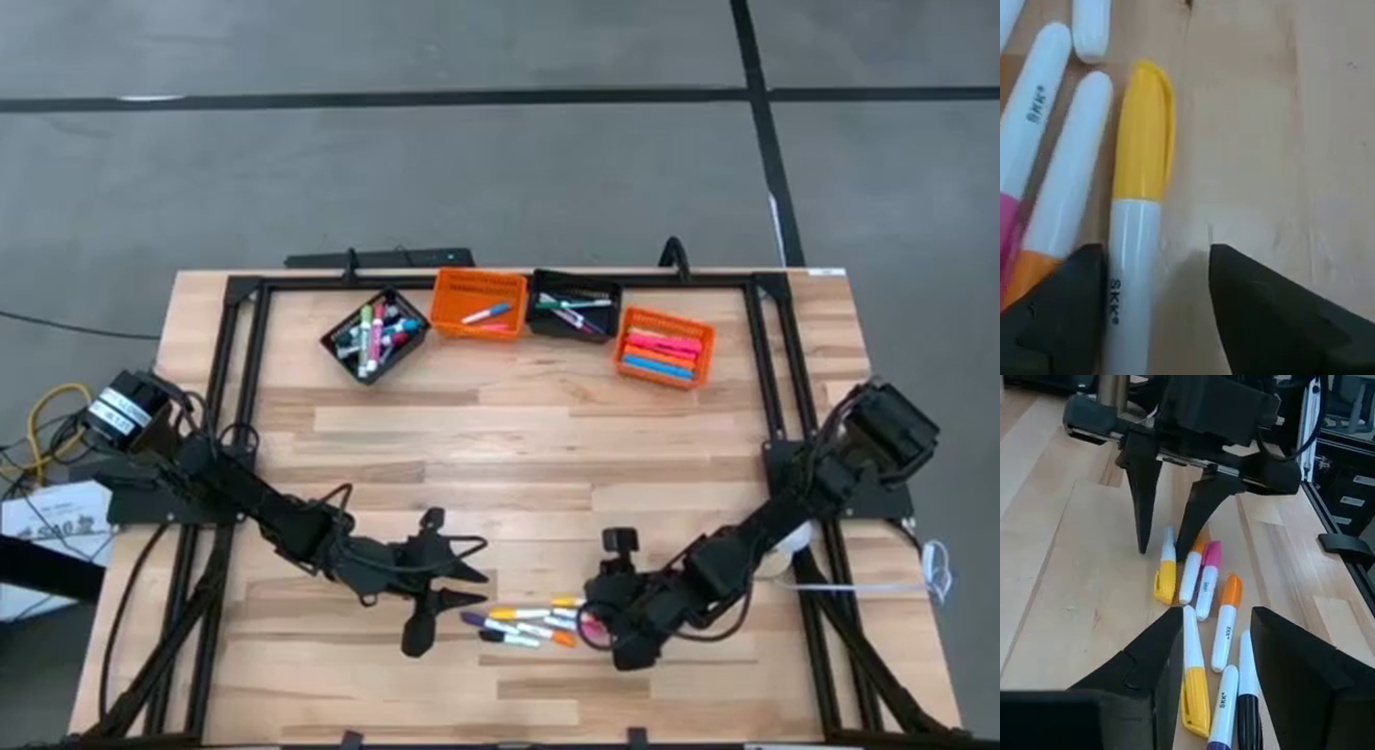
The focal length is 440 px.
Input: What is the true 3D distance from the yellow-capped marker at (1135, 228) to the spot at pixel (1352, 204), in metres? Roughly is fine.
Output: 0.06 m
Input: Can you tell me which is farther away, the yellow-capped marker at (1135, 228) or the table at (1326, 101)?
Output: the table
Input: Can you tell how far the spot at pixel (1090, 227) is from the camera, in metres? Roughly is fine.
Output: 0.10 m
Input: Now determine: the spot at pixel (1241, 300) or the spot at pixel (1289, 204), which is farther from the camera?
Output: the spot at pixel (1289, 204)
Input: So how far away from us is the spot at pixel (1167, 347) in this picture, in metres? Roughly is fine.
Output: 0.10 m
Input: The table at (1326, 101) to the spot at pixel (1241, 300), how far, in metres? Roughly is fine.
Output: 0.06 m
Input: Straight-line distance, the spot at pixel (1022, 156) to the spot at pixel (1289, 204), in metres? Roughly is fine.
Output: 0.06 m
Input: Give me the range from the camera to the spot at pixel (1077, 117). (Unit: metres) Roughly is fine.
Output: 0.09 m
